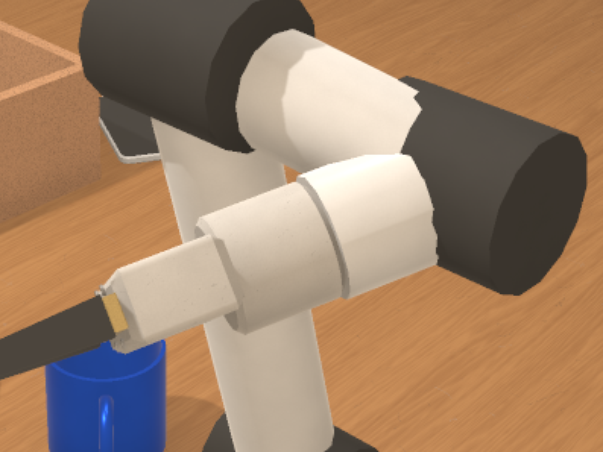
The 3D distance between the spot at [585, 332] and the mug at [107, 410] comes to 436 millimetres.
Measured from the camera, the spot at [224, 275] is 637 millimetres away.
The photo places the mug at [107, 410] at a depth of 1058 millimetres.
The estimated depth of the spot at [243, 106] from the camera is 715 millimetres.
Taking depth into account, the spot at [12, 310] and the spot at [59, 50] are 286 millimetres apart.
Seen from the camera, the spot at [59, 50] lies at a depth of 1457 millimetres.
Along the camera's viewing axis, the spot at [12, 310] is 1291 millimetres out.
